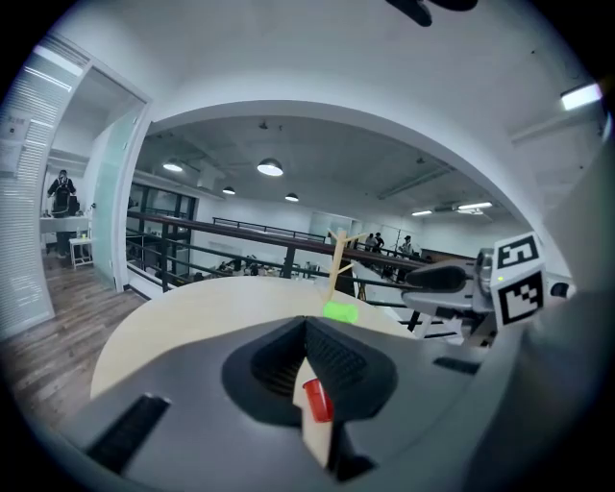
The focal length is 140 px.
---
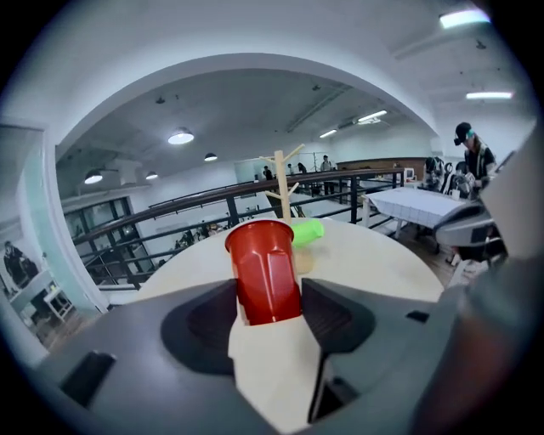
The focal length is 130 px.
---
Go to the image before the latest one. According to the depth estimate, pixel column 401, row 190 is 4.58 m from the camera.
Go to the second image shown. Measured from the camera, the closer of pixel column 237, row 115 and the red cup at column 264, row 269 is the red cup at column 264, row 269.
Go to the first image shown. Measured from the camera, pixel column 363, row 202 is 6.05 m away.
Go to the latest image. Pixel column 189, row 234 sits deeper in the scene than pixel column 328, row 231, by 5.52 m.
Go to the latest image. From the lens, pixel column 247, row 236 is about 0.10 m away.
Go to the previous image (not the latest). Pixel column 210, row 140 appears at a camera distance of 3.07 m.
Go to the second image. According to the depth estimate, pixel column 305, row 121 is 4.83 m from the camera.
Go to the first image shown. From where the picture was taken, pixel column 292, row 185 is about 5.89 m away.
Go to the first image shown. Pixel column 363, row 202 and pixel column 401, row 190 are 1.74 m apart.
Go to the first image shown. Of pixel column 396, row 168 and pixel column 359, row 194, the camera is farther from pixel column 359, row 194.
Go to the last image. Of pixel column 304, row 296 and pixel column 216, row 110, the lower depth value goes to pixel column 304, row 296.
